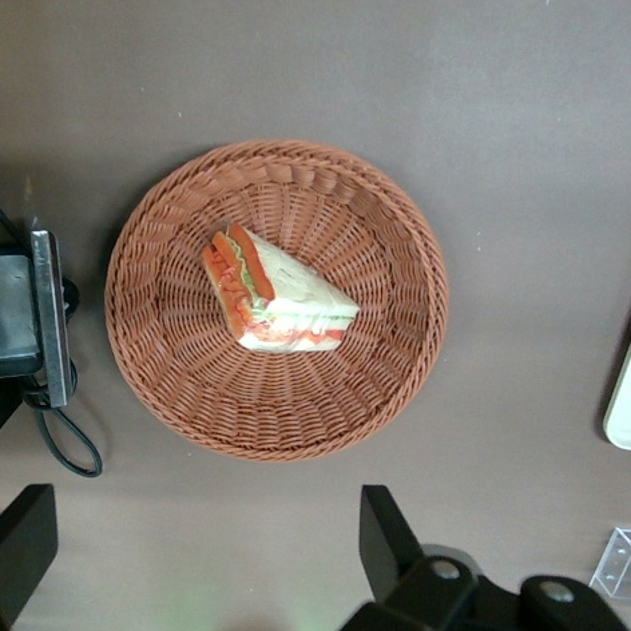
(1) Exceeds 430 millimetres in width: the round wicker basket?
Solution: no
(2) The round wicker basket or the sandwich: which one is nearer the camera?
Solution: Pretty sure it's the sandwich.
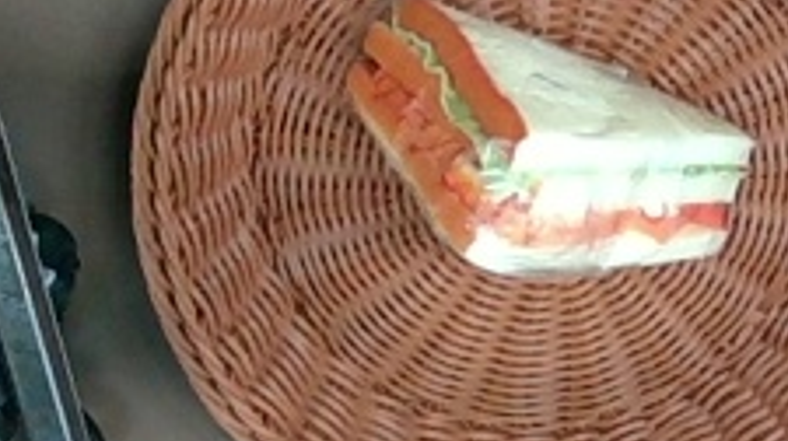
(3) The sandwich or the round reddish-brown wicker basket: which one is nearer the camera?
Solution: Pretty sure it's the sandwich.
